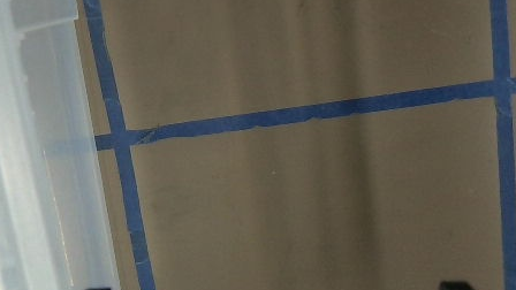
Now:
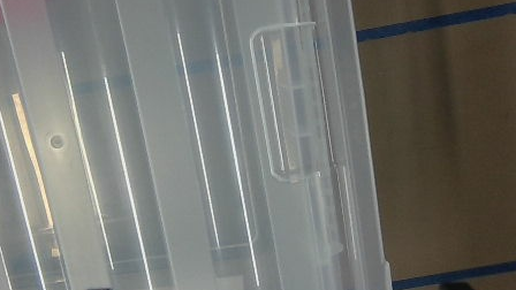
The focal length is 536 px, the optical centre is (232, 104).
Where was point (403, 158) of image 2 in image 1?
[307, 284]
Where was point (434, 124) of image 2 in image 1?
[350, 243]
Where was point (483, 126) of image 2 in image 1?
[416, 247]
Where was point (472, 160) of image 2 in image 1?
out of view
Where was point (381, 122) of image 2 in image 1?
[277, 236]
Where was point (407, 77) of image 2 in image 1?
[312, 179]
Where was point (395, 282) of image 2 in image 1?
out of view
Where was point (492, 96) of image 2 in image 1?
[430, 208]
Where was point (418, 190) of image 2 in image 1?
out of view
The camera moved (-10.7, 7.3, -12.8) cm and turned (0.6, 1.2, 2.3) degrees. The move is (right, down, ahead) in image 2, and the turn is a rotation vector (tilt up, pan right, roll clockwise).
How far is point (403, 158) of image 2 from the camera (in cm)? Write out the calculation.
Same point in image 1: (307, 284)
Lens distortion: small
Without the rotation = (307, 284) rotated by (-0.6, -1.2, -2.3) degrees = (303, 287)
Shift in y = 287 − 158 = 129 px
Pixels from centre = 287 − 104 = 183 px
Depth = (focal length × move down − pixels from centre × move ahead) / shift = (536 × 7.3 − 183 × (-12.8)) / 129 = (3912.8 − (-2342.4)) / 129 = 6255.2 / 129 = 48.5 cm
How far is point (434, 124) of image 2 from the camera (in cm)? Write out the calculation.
Same point in image 1: (350, 243)
Lens distortion: small
Without the rotation = (350, 243) rotated by (-0.6, -1.2, -2.3) degrees = (344, 244)
Shift in y = 244 − 124 = 120 px
Pixels from centre = 244 − 104 = 140 px
Depth = (focal length × move down − pixels from centre × move ahead) / shift = (536 × 7.3 − 140 × (-12.8)) / 120 = (3912.8 − (-1792)) / 120 = 5704.8 / 120 = 47.5 cm
